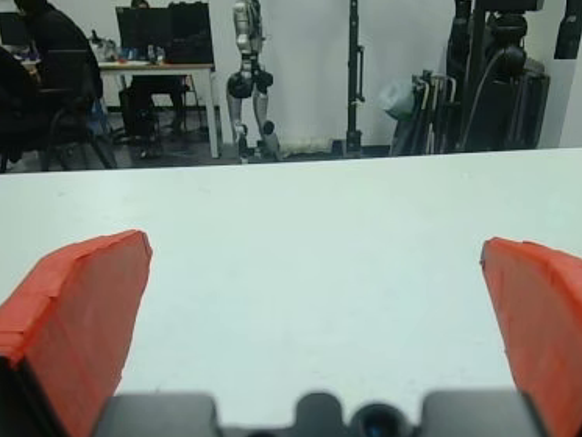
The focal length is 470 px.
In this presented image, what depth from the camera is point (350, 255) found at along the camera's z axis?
0.392 m

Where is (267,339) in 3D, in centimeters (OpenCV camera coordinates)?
(-1.4, 7.1, 27.2)

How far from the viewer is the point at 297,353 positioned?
25.8 cm

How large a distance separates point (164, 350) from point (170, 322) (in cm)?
3.1

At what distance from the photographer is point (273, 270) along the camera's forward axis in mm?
364

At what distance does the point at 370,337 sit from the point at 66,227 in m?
0.331

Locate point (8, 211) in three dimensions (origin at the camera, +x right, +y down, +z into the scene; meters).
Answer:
(-0.294, -0.005, 0.514)

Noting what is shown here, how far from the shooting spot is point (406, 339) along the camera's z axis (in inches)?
10.58

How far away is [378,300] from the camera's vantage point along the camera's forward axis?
31.6 centimetres

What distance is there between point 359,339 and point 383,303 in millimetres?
48

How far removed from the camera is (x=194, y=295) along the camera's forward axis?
0.326 metres

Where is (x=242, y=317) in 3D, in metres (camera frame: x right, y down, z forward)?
(-0.031, 0.063, 0.296)

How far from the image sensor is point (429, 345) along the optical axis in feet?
0.861

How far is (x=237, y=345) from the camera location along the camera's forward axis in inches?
10.49

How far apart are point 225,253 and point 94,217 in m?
0.173

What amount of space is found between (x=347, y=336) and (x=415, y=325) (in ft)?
0.149

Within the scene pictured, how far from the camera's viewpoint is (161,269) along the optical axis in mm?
371
